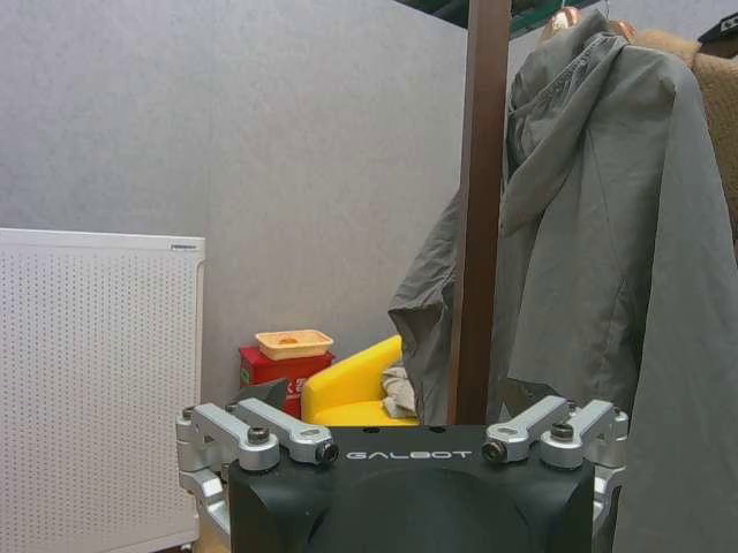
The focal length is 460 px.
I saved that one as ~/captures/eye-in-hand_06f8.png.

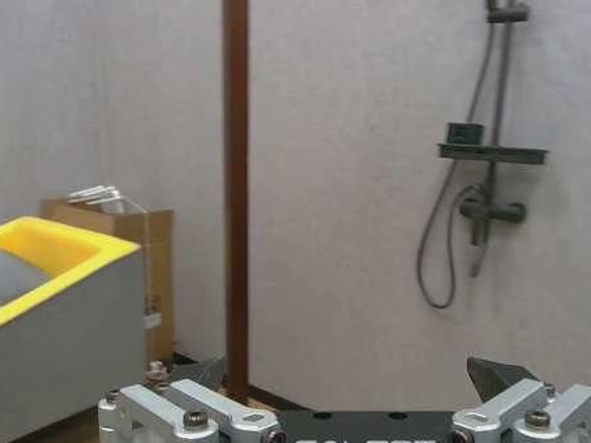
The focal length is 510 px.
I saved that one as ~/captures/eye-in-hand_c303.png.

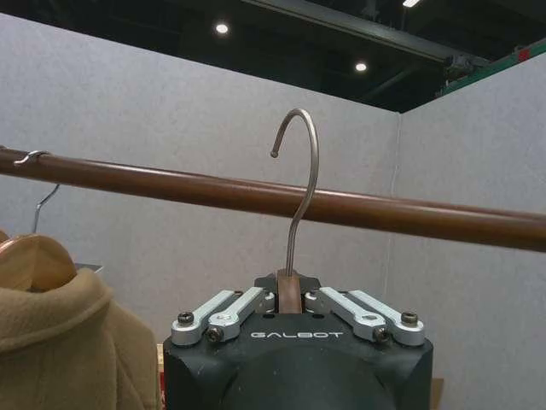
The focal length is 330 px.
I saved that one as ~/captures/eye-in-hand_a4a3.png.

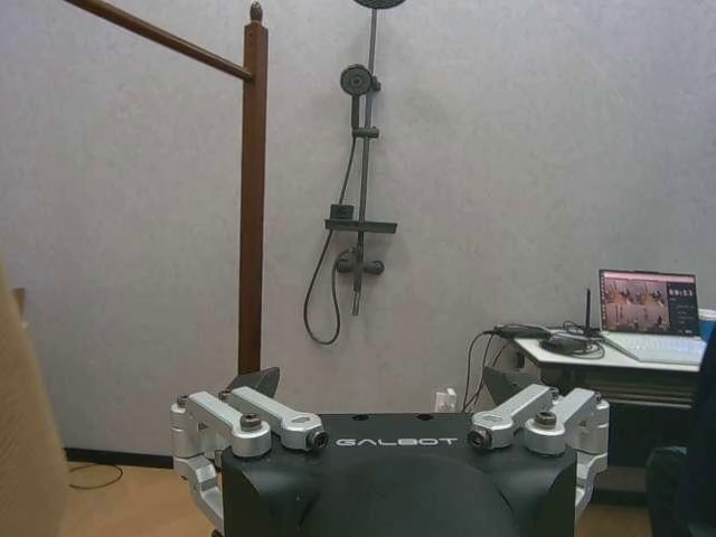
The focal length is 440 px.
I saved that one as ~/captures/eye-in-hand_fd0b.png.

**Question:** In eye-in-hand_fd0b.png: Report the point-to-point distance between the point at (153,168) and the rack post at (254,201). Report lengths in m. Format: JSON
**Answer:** {"value_m": 1.12}

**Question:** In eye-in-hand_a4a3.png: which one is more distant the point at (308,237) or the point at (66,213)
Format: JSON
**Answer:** {"value": "point at (308,237)"}

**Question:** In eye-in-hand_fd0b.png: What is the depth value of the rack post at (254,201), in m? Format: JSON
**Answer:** {"value_m": 0.96}

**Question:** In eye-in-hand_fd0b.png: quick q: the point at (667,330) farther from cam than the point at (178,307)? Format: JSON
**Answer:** {"value": false}

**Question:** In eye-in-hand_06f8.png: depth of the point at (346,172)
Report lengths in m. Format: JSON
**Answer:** {"value_m": 2.08}

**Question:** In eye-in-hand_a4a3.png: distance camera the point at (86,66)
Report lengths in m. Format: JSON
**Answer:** {"value_m": 1.70}

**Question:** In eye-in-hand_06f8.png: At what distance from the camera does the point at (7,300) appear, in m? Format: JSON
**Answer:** {"value_m": 1.12}

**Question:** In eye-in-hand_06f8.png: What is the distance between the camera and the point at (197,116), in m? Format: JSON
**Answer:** {"value_m": 1.73}

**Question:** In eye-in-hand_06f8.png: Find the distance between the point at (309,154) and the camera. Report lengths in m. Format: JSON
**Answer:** {"value_m": 1.98}

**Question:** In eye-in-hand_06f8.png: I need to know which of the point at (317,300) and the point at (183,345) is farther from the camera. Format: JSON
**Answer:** {"value": "point at (317,300)"}

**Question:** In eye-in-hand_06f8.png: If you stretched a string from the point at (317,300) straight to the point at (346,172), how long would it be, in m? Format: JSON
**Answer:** {"value_m": 0.60}

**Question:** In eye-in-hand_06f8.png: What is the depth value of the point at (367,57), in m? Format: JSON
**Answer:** {"value_m": 2.07}

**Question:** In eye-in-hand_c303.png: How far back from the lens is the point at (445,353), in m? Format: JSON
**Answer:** {"value_m": 1.63}

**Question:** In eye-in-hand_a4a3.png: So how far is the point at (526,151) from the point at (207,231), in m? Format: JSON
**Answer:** {"value_m": 1.51}

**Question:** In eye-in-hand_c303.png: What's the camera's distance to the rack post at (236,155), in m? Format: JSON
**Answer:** {"value_m": 0.92}

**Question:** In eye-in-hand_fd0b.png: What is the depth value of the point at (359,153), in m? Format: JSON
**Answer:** {"value_m": 1.79}

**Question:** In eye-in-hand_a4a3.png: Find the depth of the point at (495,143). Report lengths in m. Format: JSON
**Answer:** {"value_m": 1.46}

